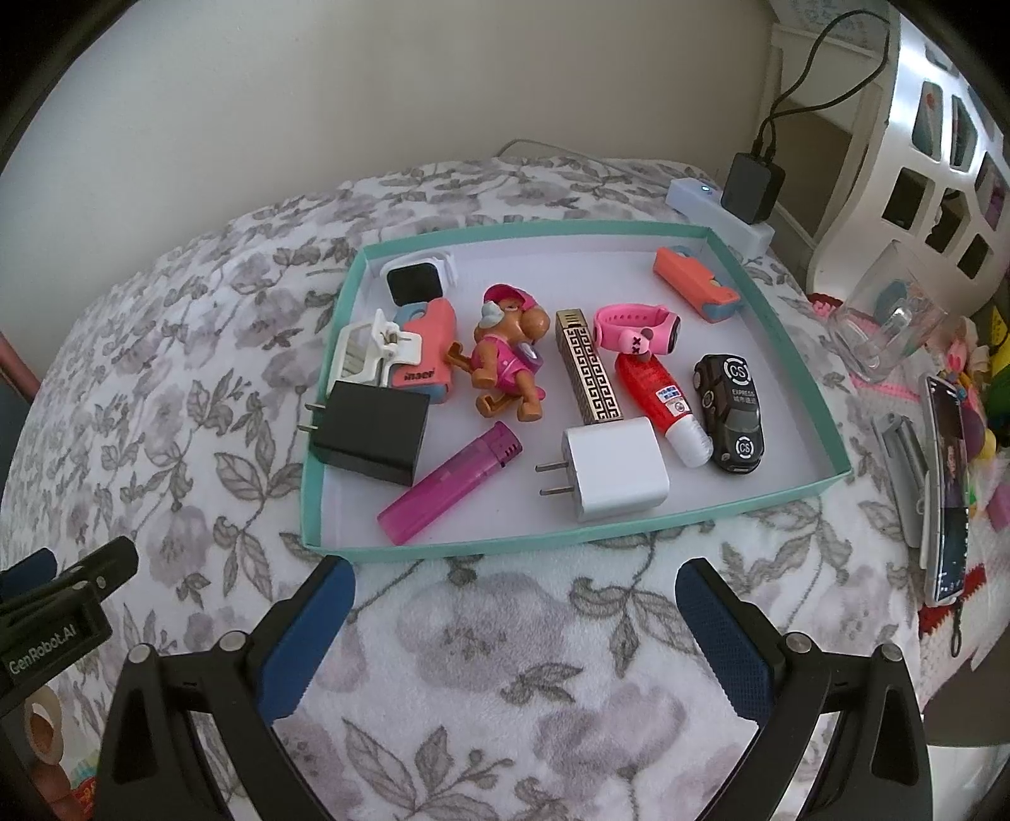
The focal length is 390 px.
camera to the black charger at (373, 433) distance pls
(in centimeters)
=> About 17.2 centimeters.
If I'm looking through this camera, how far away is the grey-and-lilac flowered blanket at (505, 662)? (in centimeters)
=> About 15.5 centimeters.
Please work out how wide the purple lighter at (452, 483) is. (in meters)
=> About 0.020 meters.
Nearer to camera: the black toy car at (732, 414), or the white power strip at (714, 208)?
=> The black toy car.
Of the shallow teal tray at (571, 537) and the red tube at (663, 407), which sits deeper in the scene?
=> The red tube.
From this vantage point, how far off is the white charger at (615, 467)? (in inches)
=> About 6.6 inches.
